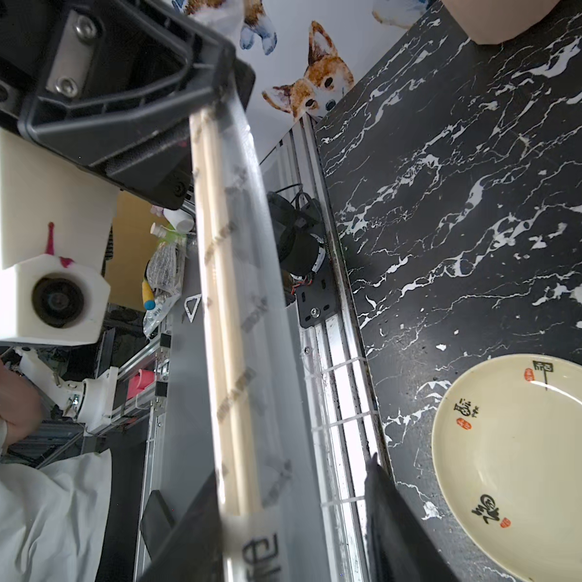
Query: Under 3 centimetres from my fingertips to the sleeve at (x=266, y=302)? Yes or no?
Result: No
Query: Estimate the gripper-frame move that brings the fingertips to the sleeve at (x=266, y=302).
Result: 1.3 centimetres left, 4.9 centimetres up, 1.2 centimetres forward
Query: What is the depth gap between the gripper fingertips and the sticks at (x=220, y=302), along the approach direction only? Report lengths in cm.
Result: About 1 centimetre
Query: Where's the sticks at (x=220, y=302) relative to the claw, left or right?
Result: Left
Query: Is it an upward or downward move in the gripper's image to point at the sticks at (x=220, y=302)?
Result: Up
